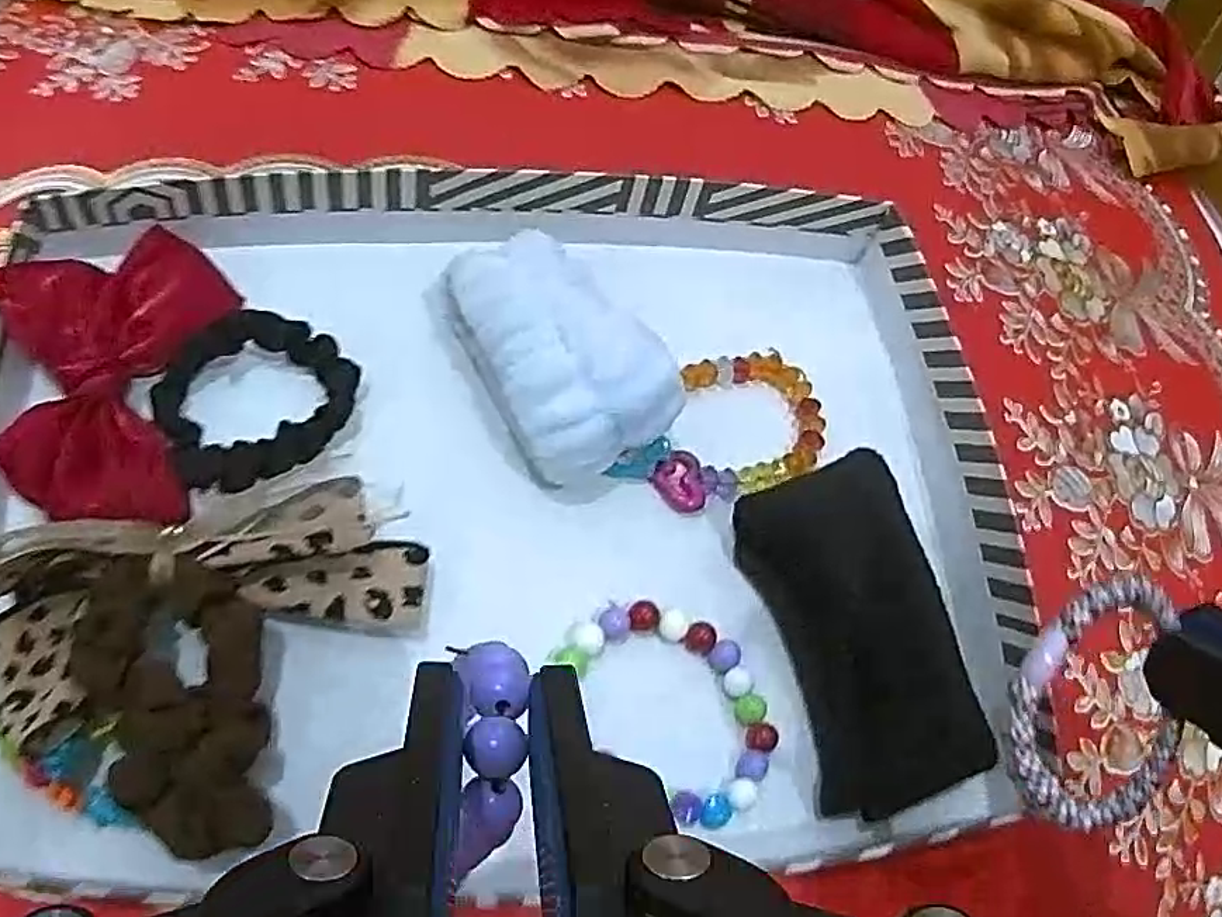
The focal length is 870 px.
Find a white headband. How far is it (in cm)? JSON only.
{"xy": [564, 357], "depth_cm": 25.1}
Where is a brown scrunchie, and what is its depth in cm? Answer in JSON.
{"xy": [177, 723], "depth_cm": 20.8}
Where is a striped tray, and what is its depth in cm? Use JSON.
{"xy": [445, 191], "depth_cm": 29.2}
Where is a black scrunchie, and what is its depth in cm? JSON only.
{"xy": [255, 400], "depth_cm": 28.1}
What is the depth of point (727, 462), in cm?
28.5
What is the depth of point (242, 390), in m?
0.282
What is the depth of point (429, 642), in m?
0.252
